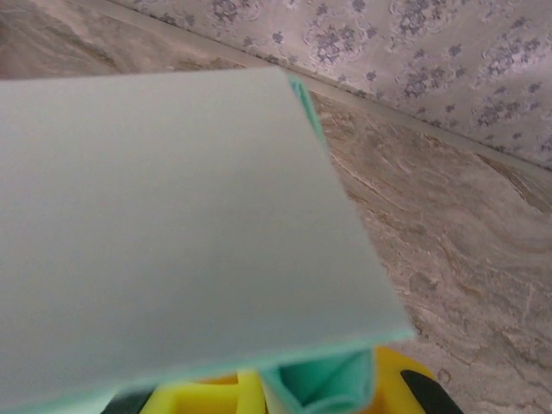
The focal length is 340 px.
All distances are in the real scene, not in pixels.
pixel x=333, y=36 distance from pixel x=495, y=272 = 30.3 centimeters
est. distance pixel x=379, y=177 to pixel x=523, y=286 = 19.9 centimeters
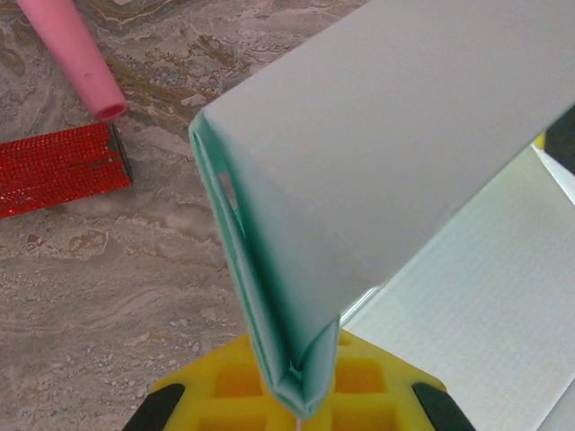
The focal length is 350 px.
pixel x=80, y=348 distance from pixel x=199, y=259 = 8.3 centimeters
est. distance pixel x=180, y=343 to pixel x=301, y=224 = 18.5 centimeters
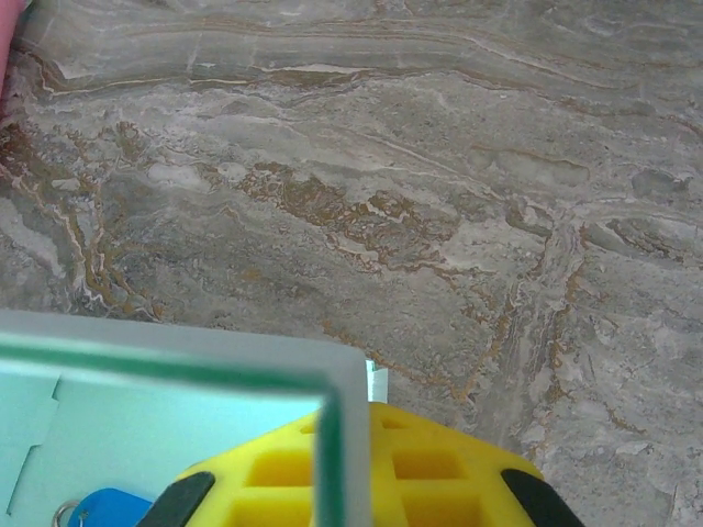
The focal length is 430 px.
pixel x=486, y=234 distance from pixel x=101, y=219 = 20.8 centimeters
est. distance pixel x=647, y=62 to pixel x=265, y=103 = 25.2 centimeters
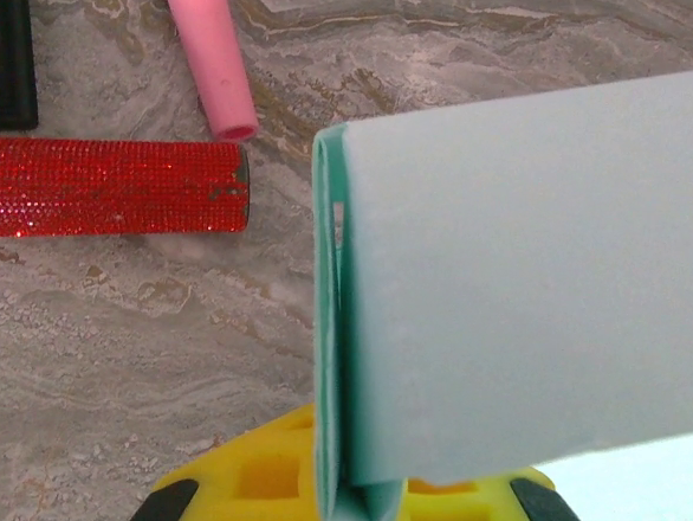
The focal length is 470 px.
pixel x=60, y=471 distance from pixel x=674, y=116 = 21.9 centimeters
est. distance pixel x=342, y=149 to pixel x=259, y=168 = 17.6 centimeters
